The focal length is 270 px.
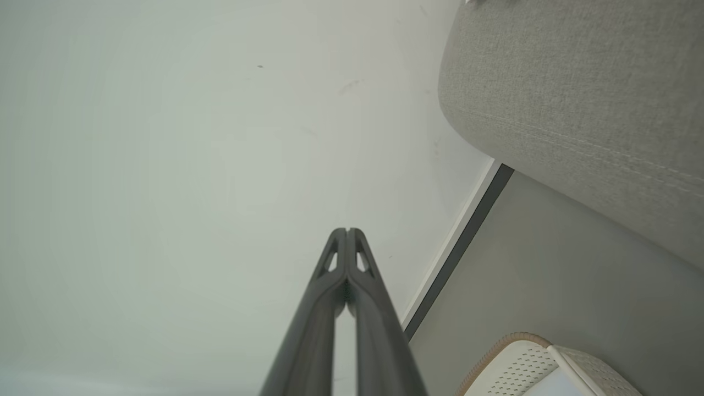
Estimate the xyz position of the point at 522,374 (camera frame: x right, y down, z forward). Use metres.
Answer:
(0.275, 0.249, 0.415)

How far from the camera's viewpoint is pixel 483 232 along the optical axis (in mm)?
692

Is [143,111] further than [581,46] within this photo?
Yes

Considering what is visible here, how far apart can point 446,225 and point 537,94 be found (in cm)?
49.7

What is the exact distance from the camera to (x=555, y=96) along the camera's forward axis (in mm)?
191

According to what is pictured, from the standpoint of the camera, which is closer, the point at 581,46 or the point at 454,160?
the point at 581,46

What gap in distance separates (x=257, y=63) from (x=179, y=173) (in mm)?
272

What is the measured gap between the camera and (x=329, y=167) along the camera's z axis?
1.890ft

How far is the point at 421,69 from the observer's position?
0.51 metres

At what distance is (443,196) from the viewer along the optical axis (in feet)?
2.10

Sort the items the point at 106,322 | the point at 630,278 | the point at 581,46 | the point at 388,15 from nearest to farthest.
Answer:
the point at 581,46 < the point at 630,278 < the point at 388,15 < the point at 106,322

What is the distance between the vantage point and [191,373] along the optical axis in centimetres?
83.0

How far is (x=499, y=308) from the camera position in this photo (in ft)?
1.95

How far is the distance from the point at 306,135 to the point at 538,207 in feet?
1.67

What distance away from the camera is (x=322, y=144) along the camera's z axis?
1.812 feet

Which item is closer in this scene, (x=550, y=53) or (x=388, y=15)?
(x=550, y=53)

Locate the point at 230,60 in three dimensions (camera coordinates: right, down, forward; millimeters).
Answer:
(-214, -281, 464)

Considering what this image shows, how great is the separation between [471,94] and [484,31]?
0.203 feet

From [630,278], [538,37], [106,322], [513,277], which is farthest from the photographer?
[106,322]

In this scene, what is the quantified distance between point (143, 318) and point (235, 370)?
12.69 inches

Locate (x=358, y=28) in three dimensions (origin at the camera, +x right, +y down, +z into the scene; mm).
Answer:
(13, -337, 465)

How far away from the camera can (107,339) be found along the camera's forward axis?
28.75 inches

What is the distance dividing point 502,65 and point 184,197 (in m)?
0.60
